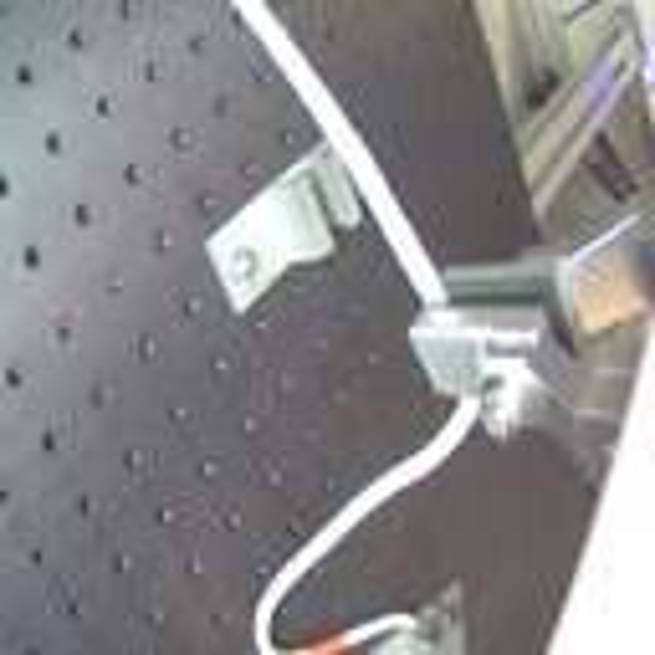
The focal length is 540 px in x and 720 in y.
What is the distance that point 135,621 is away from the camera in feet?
0.706

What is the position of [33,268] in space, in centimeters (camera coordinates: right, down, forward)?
(-11.4, -1.7, 19.1)

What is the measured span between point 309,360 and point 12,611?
0.536ft

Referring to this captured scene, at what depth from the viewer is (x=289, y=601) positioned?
0.264 metres

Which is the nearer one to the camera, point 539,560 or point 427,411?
point 427,411

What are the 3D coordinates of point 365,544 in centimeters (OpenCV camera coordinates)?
(2.4, 9.3, 29.3)

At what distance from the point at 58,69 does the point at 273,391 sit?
0.481ft

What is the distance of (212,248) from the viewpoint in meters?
0.233

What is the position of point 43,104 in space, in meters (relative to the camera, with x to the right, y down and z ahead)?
(-0.112, -0.066, 0.189)

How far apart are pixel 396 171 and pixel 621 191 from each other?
0.554 meters

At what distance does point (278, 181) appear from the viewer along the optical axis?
253mm

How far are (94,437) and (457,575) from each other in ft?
0.817

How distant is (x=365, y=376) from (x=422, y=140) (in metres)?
0.113

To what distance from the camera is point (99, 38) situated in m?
0.202

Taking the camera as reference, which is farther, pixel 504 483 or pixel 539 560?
pixel 539 560

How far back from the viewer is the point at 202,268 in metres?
0.233

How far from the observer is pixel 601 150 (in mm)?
664

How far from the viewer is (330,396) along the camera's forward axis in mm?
276

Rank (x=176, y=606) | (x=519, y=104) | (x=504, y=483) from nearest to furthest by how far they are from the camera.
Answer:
(x=176, y=606) < (x=504, y=483) < (x=519, y=104)

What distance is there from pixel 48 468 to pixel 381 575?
0.191 metres

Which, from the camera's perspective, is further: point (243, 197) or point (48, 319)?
point (243, 197)

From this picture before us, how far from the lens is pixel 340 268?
0.278m

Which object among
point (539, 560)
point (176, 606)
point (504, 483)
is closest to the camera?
point (176, 606)
